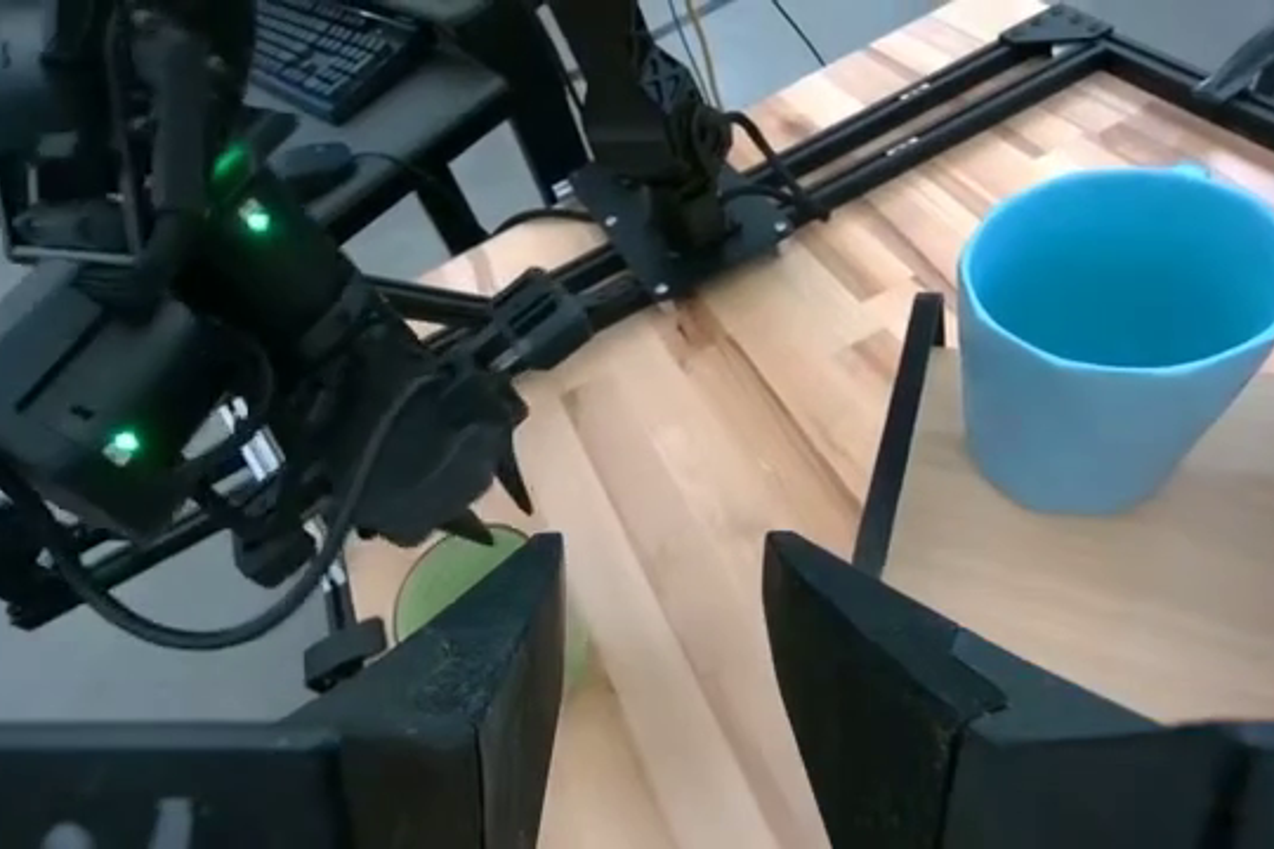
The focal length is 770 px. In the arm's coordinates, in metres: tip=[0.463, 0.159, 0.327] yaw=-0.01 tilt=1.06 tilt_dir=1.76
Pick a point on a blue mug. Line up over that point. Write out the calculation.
Blue mug: pixel (1133, 272)
Going straight down, the gripper lands: below the image
Offset right in the image: about 0.140 m
Offset up in the image: about 0.155 m
Image right, in the arm's axes = (cos(yaw), sin(yaw)) = (cos(-0.01), sin(-0.01)) = (1.000, -0.010)
Image up, in the arm's axes = (-sin(yaw), cos(yaw)) = (0.010, 1.000)
Move = offset right * image right + offset up * image up = 0.140 * (1.000, -0.010) + 0.155 * (0.010, 1.000) = (0.142, 0.154) m
New position = tip + move = (0.463, 0.159) + (0.142, 0.154) = (0.605, 0.313) m
Length of the move = sqrt(0.142^2 + 0.154^2) = 0.209 m
Lined up before the move (within 0.02 m)? 0.209 >= 0.02, so no
